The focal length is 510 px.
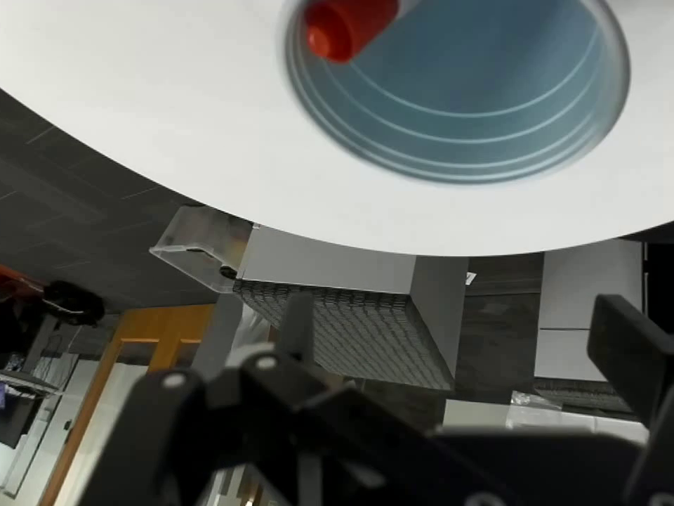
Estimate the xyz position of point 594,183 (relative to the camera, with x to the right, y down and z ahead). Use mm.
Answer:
(184, -50, 363)

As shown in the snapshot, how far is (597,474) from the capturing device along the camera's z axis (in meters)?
0.08

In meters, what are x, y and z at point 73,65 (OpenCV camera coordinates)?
(-0.193, -0.138, 0.386)

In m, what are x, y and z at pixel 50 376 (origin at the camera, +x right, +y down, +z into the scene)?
(-3.343, 1.441, 6.136)

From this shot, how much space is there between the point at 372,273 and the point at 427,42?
1.13 meters

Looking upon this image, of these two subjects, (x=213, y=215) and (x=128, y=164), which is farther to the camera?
(x=213, y=215)

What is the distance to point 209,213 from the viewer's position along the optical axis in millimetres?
2388

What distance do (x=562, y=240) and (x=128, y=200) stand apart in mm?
2501

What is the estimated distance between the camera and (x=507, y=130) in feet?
0.57

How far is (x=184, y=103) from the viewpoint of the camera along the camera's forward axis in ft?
1.30

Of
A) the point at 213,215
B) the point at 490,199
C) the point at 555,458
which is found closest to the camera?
the point at 555,458

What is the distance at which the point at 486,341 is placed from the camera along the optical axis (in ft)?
9.54

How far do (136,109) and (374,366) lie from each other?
1518 millimetres

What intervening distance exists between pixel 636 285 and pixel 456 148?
51.68 inches

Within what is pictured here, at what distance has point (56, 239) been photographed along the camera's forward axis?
3.51m

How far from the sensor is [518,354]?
9.877 feet

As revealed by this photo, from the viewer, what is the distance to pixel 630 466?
0.08 meters

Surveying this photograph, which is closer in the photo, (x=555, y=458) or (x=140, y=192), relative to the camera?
(x=555, y=458)

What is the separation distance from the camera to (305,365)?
0.12 meters

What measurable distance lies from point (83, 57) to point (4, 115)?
215.3cm

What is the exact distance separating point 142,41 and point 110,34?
2.1cm

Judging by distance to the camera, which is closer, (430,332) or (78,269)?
(430,332)

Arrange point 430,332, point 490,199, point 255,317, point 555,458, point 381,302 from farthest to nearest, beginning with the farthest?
1. point 255,317
2. point 430,332
3. point 381,302
4. point 490,199
5. point 555,458
